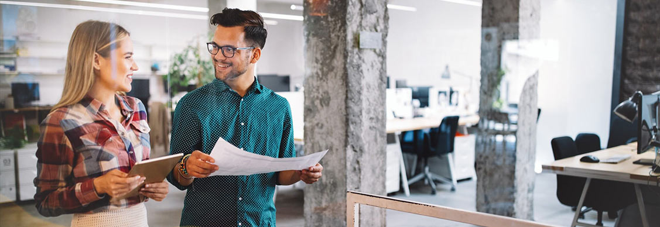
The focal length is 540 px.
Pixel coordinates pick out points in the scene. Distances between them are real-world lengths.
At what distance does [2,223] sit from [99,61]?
0.78 metres

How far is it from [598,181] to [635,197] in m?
0.22

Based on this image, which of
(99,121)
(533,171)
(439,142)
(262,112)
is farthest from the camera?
(439,142)

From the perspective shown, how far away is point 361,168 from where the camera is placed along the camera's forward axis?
3.49 meters

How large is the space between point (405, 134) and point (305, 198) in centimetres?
241

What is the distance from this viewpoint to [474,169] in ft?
15.4

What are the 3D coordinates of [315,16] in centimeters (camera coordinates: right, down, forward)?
(-9, -61, 338)

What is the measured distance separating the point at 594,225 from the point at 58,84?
10.5ft

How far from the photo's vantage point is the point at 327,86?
342 centimetres

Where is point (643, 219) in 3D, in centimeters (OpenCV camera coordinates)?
(187, 63, 323)

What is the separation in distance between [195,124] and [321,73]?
1.75 meters

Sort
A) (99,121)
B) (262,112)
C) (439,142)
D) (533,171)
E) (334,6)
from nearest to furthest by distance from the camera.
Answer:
(99,121) → (262,112) → (334,6) → (533,171) → (439,142)

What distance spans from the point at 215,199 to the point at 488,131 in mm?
3070

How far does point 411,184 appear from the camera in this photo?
5.92m

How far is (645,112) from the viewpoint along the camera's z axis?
10.2ft

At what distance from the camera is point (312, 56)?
3.45 meters

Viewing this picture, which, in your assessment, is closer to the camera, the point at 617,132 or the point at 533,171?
the point at 617,132

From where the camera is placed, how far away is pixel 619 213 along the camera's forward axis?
3348mm

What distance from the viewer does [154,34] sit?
1.87 meters

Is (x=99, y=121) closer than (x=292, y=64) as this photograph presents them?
Yes

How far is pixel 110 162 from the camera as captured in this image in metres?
1.50

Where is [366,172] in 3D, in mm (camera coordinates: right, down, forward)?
(241, 385, 3539)
